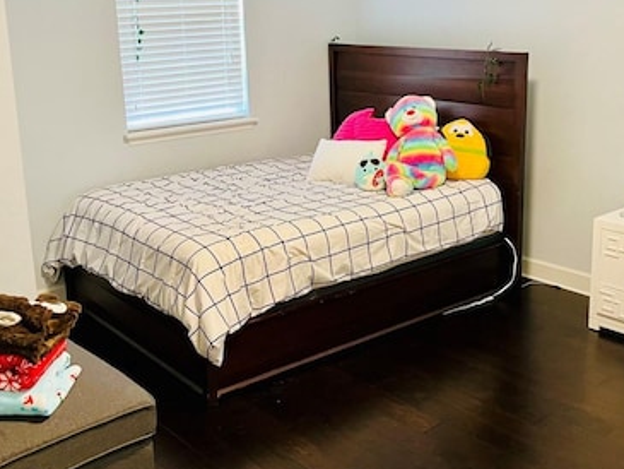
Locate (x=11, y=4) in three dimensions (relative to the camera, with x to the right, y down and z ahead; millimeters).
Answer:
(-1383, -1059, 3666)

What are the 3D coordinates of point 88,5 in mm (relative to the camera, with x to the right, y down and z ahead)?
(-1096, -1118, 3890)

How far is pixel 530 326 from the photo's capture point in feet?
12.1

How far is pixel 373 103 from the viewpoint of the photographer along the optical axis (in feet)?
15.1

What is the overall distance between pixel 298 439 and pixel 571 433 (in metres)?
0.95

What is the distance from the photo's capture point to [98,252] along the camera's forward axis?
3621 mm

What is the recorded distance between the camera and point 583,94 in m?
3.82

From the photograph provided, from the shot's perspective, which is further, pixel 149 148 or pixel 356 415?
pixel 149 148

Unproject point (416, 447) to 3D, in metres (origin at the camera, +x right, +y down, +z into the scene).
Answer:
(0.36, 0.72, 2.77)

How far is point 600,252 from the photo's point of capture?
349cm

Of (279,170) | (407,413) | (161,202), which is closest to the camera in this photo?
(407,413)

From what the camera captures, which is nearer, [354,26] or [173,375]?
[173,375]

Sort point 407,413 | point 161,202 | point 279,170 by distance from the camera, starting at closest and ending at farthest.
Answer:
point 407,413
point 161,202
point 279,170

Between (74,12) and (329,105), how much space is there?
5.53 feet

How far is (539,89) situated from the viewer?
4.00 meters

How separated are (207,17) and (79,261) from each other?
1.51 m

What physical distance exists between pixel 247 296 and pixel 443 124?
1.68 metres

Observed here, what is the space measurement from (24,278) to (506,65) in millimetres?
2371

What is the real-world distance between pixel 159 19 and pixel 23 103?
2.76 feet

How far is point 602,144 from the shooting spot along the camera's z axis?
380cm

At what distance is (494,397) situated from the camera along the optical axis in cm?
306

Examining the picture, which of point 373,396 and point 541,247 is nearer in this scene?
point 373,396

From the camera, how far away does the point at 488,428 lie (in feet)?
9.37
